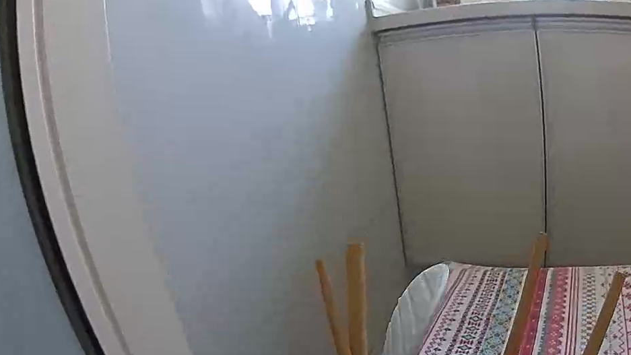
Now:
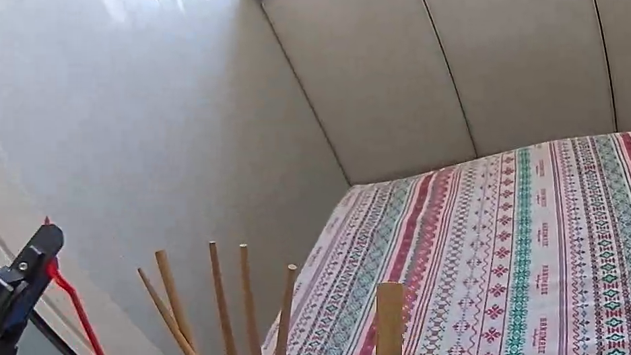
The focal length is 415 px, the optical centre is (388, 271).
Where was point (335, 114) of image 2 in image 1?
[415, 184]
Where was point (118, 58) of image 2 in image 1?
[243, 30]
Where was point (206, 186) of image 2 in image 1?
[285, 210]
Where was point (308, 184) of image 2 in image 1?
[373, 248]
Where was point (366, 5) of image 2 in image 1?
[483, 83]
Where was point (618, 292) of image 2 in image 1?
out of view
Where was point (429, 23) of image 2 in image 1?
[540, 120]
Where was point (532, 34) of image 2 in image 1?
out of view
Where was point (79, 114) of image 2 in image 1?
[186, 66]
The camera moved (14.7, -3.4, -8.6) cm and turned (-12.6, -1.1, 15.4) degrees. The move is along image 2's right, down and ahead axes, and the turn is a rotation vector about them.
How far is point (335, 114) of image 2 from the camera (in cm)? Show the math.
In image 1: (415, 184)
Lens distortion: too large to triangulate
Depth ≈ 110.4 cm
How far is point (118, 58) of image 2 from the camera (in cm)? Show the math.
In image 1: (243, 30)
Lens distortion: too large to triangulate
Depth ≈ 52.2 cm
